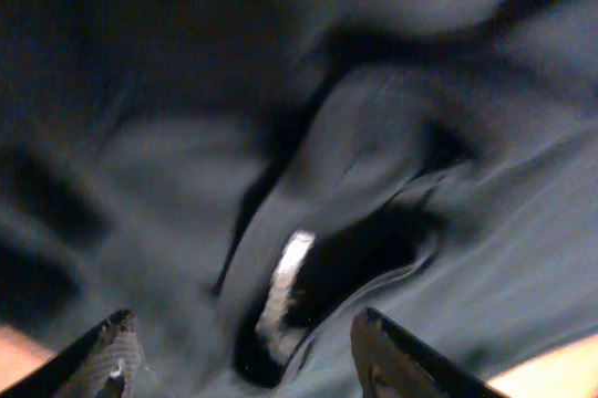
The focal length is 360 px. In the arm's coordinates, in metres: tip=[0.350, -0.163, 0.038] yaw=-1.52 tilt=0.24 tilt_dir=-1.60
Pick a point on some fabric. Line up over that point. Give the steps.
Fabric: pixel (131, 136)
Where the gripper would land: (216, 238)
Gap right in the image: about -0.025 m
Gap up in the image: about 0.040 m
Image right, in the arm's axes = (cos(yaw), sin(yaw)) = (cos(-1.52), sin(-1.52)) = (0.051, -0.999)
Image up, in the arm's axes = (-sin(yaw), cos(yaw)) = (0.999, 0.051)
Move = gap right * image right + gap up * image up = -0.025 * (0.051, -0.999) + 0.040 * (0.999, 0.051) = (0.039, 0.027) m
New position = tip + move = (0.350, -0.163) + (0.039, 0.027) = (0.389, -0.136) m
Distance to move = sqrt(0.039^2 + 0.027^2) = 0.047 m
Already lined up (within 0.02 m)? 0.047 >= 0.02, so no
